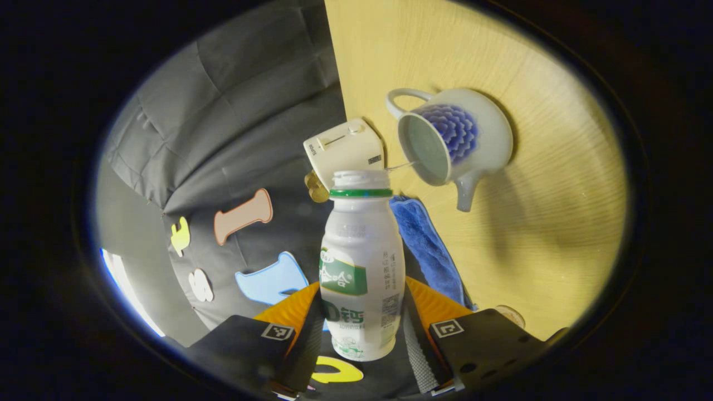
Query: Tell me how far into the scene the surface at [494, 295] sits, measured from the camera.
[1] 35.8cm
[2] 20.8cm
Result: 2
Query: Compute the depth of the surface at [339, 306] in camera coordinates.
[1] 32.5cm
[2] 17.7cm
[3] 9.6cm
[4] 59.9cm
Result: 3
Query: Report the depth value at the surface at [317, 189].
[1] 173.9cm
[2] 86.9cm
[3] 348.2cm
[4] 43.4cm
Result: 4
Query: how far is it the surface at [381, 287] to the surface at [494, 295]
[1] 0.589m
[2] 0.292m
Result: 2
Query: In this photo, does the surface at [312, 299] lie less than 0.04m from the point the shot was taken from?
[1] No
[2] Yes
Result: 1
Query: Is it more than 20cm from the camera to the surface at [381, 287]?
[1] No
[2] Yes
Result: 1
